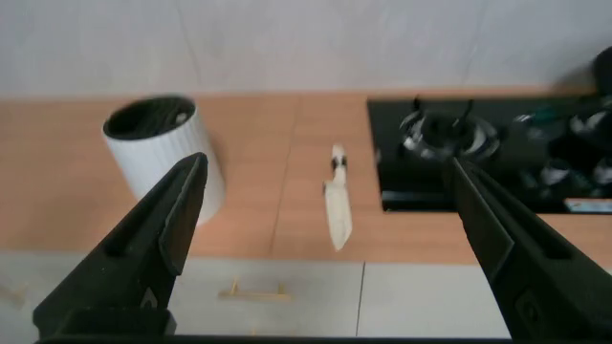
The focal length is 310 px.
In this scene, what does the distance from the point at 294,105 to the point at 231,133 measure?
0.656 feet

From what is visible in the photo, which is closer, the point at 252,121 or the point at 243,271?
the point at 243,271

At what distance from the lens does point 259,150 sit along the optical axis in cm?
73.0

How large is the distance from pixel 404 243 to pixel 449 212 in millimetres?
110

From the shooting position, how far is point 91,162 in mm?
735

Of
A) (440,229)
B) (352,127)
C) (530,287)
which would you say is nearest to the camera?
(530,287)

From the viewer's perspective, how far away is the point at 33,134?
33.51 inches

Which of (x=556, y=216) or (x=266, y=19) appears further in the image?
(x=266, y=19)

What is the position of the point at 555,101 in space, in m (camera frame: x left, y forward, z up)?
(-0.662, 0.815, 0.185)

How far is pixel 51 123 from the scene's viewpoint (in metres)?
0.891

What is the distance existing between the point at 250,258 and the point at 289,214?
111 millimetres

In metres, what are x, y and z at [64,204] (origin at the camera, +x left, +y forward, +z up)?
(0.492, 0.634, -0.066)

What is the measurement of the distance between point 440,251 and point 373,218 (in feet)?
0.398

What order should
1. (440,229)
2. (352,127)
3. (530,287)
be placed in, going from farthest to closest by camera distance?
(352,127) > (440,229) > (530,287)

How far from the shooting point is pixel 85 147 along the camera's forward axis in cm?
78.5

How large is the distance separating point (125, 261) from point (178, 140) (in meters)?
0.412

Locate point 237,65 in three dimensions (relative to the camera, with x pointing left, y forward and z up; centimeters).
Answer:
(20.0, 93.1, 31.8)

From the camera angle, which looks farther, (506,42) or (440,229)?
(506,42)

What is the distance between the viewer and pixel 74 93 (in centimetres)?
104.0

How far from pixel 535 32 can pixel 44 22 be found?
1.358m

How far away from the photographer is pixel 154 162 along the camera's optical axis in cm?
44.3

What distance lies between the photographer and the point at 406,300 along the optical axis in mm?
629

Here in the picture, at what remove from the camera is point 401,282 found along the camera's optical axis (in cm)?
57.1
